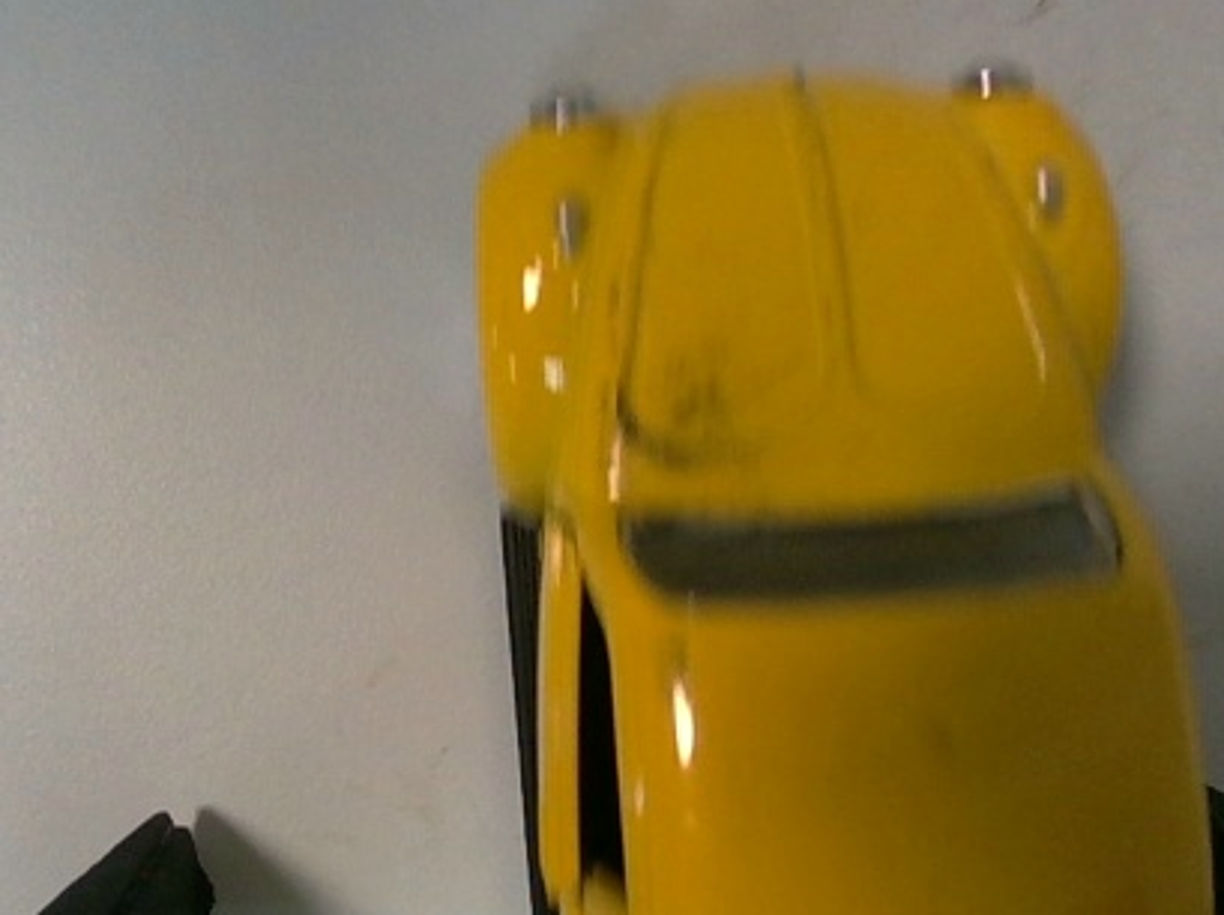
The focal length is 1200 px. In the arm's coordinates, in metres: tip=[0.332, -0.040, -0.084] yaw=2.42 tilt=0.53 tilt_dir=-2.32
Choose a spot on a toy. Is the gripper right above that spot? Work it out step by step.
Toy: pixel (848, 707)
Going straight down, the gripper lands at: (615, 837)
Error right in the picture ~ 0.009 m
Error up in the picture ~ 0.015 m
Picture right, in the arm's axes = (cos(yaw), sin(yaw)) = (cos(2.42), sin(2.42)) = (-0.751, 0.661)
Picture up, in the arm's axes = (-sin(yaw), cos(yaw)) = (-0.661, -0.751)
Move = error right * picture right + error up * picture up = 0.009 * (-0.751, 0.661) + 0.015 * (-0.661, -0.751) = (-0.017, -0.005) m
Target = tip + move = (0.332, -0.040) + (-0.017, -0.005) = (0.315, -0.045) m
Distance to move = sqrt((-0.017)**2 + (-0.005)**2) = 0.018 m
Lined up (within 0.02 m)? 0.018 < 0.02, so yes
